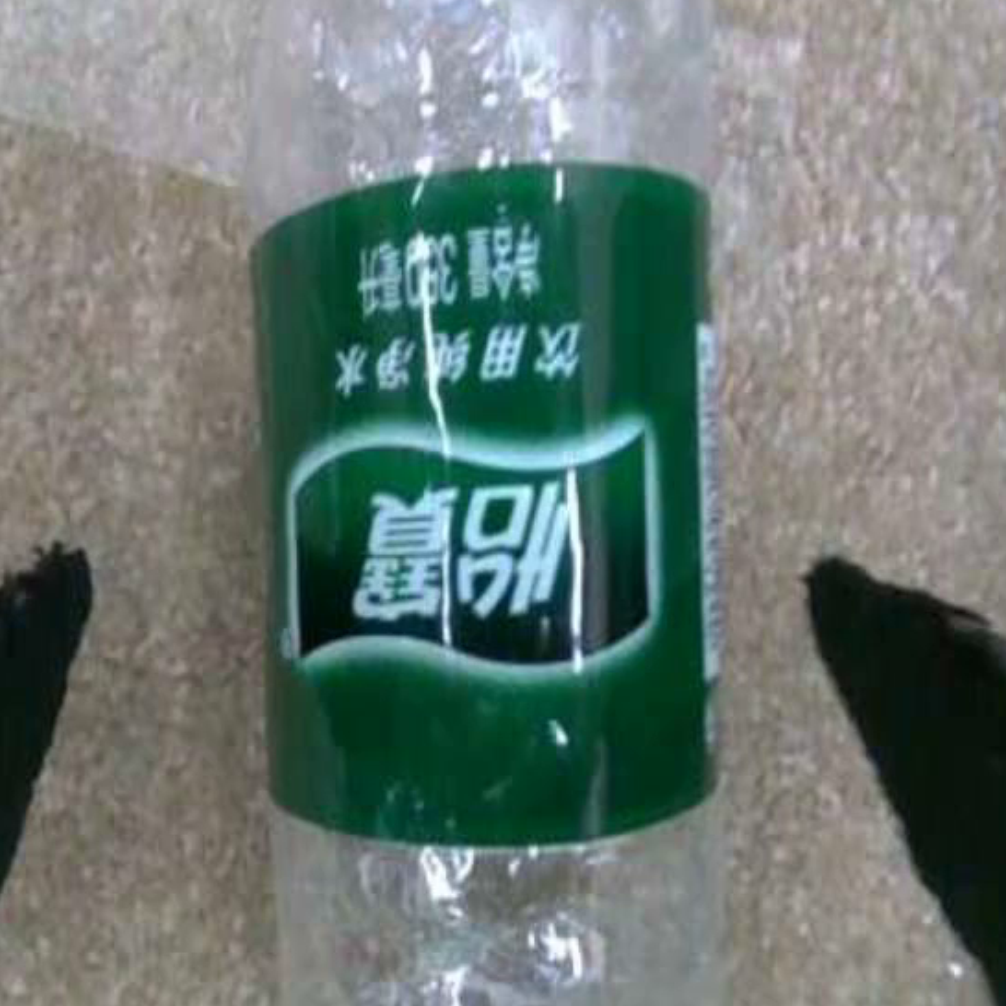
How wide does the green label measure?
A) 9 cm B) 5 cm
B) 5 cm
Camera distance of the bottle?
A) 19 cm B) 39 cm C) 10 cm
C) 10 cm
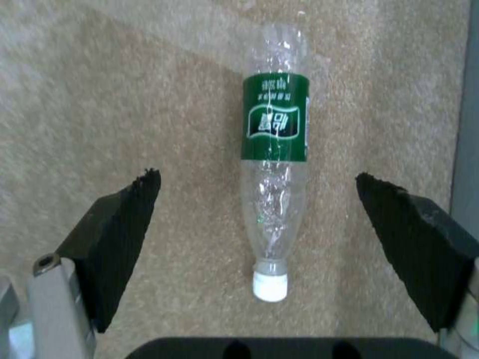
How wide does the bottle measure?
A) 6 cm B) 3 cm C) 9 cm D) 15 cm
A) 6 cm
Camera distance of the white cap?
A) 92 cm B) 22 cm C) 45 cm D) 11 cm
B) 22 cm
